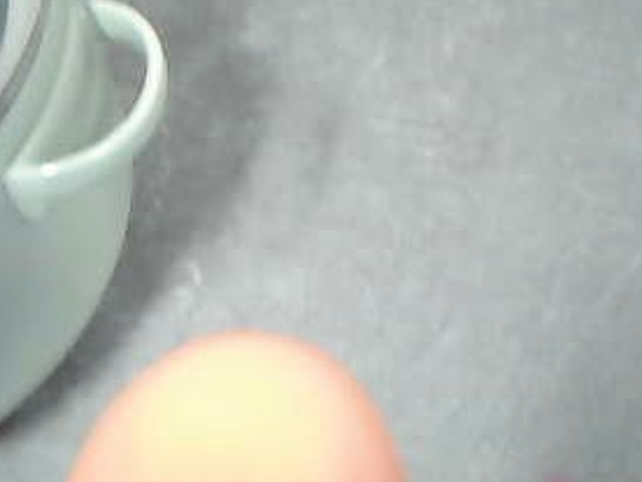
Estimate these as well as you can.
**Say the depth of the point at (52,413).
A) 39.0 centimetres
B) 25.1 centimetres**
A) 39.0 centimetres

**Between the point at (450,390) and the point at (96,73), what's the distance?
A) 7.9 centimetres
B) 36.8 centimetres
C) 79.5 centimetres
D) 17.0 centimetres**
D) 17.0 centimetres

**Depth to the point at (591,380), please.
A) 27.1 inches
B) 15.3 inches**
B) 15.3 inches

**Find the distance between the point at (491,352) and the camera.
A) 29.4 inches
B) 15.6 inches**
B) 15.6 inches

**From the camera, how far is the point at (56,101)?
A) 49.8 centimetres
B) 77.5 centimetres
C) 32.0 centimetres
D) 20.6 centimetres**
C) 32.0 centimetres

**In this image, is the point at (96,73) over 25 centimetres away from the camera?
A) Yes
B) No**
A) Yes

